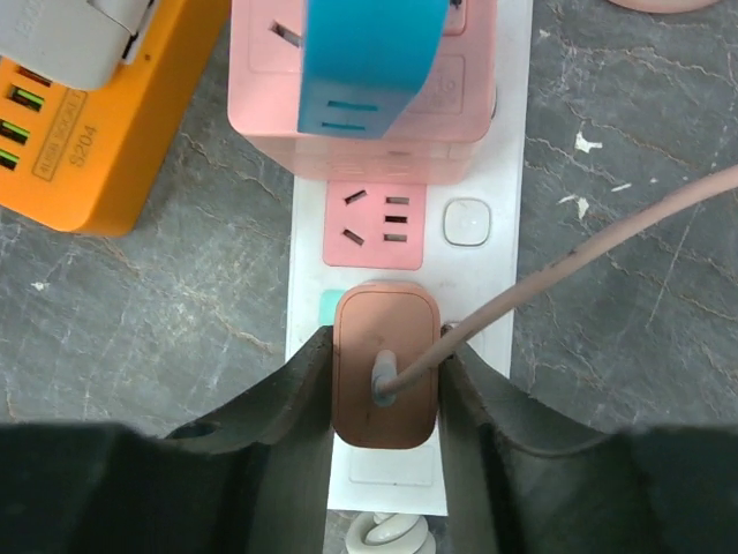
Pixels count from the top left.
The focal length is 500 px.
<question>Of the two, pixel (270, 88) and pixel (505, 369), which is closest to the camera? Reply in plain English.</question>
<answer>The closer one is pixel (270, 88).</answer>
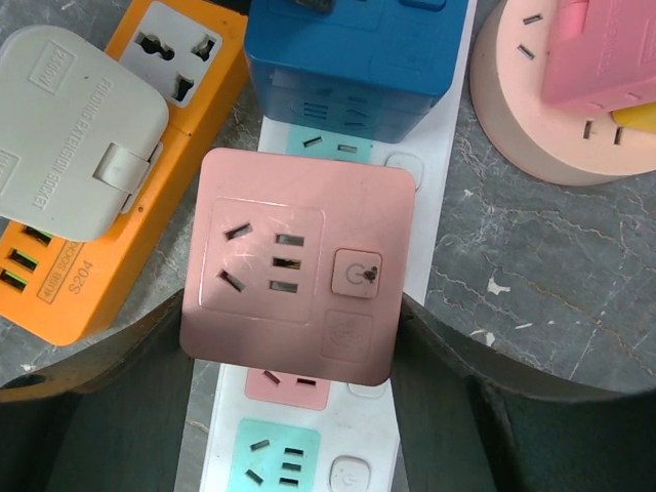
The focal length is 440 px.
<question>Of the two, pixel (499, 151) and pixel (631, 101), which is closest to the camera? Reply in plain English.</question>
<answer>The closer one is pixel (631, 101).</answer>
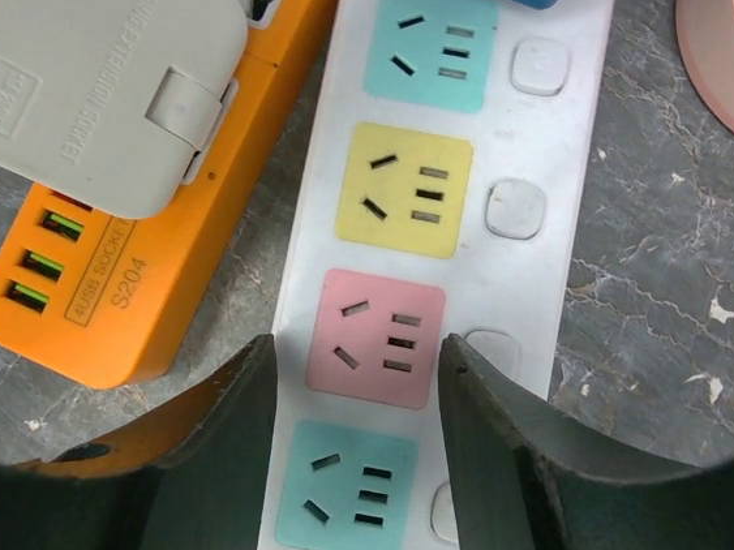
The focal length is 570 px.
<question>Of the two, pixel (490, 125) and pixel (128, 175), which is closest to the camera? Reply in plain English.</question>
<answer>The closer one is pixel (128, 175).</answer>
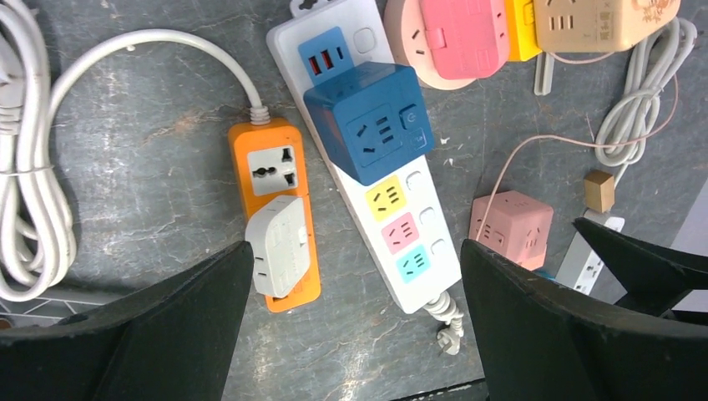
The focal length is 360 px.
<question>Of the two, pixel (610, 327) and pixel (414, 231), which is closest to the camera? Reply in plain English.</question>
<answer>The closer one is pixel (610, 327).</answer>
